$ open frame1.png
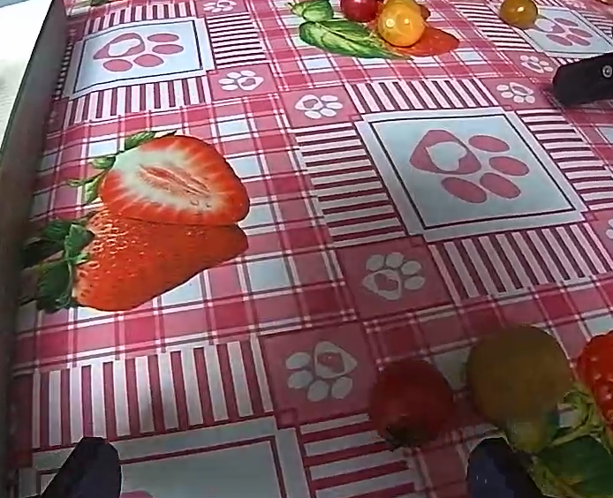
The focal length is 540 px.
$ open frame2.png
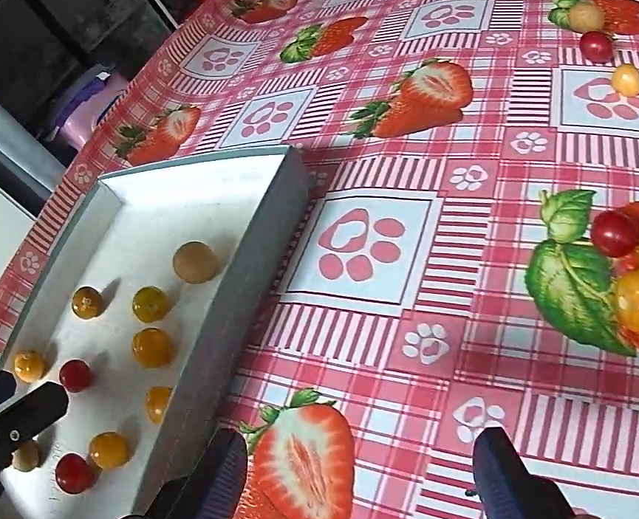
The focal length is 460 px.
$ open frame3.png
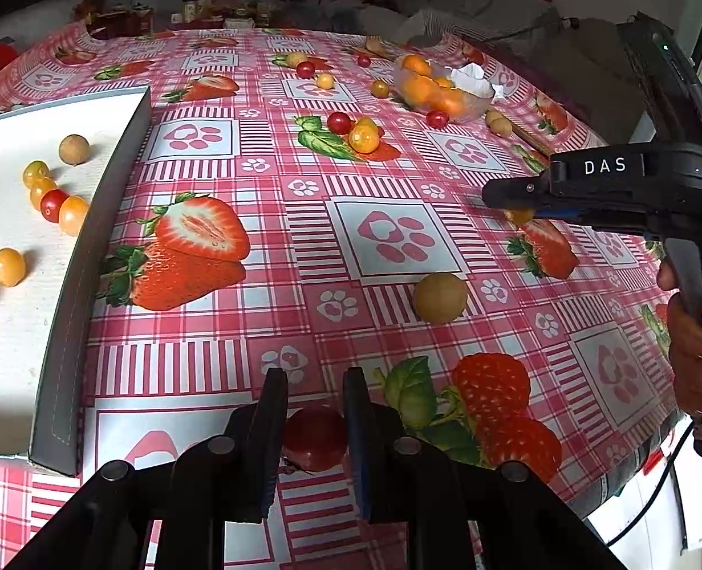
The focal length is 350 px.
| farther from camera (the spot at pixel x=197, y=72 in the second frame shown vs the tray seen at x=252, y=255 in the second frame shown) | spot at pixel x=197, y=72 in the second frame shown |
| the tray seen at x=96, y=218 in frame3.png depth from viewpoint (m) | 0.137 |
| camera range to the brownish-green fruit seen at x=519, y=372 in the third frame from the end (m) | 0.129 |
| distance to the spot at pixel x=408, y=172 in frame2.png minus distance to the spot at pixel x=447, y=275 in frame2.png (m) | 0.047 |
